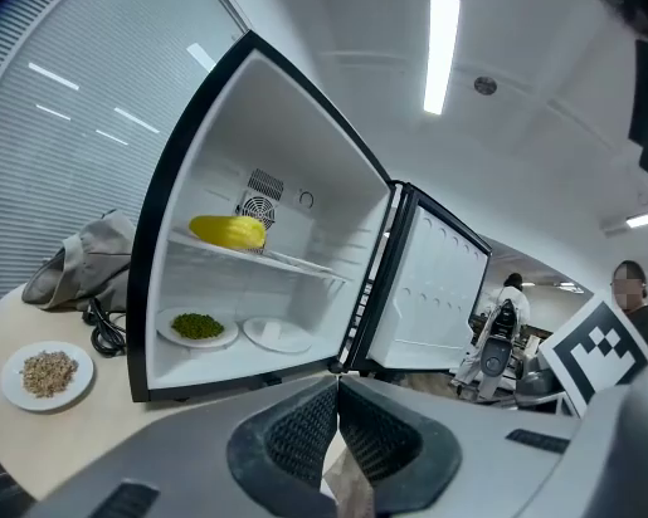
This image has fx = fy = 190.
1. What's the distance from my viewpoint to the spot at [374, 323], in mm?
Approx. 403 mm.
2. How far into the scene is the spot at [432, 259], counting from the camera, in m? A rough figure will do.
Approx. 0.44 m.
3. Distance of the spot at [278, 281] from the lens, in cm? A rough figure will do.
Approx. 51 cm.
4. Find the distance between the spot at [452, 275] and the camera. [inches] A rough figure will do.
Approx. 18 in.
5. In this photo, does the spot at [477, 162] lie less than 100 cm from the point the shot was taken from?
Nope.
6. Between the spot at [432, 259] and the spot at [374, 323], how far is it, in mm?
Approx. 222 mm.
